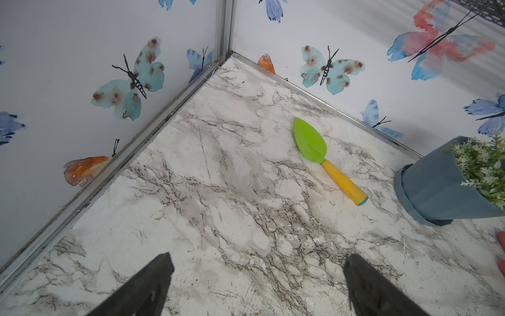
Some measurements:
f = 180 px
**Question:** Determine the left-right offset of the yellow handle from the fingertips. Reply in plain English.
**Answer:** Seen from the wrist camera, the yellow handle is offset from the fingertips by 18.4 centimeters to the right.

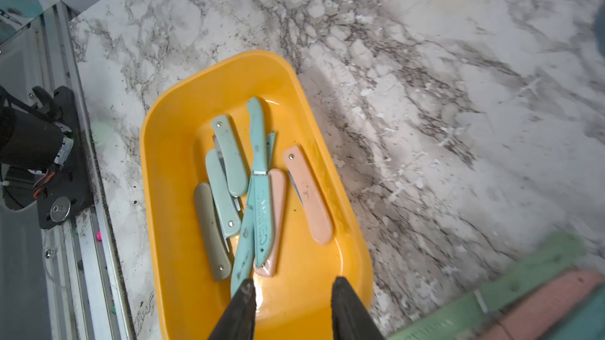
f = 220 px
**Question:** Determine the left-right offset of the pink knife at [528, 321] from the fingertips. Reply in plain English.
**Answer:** Seen from the wrist camera, the pink knife at [528, 321] is offset from the fingertips by 18.9 centimeters to the right.

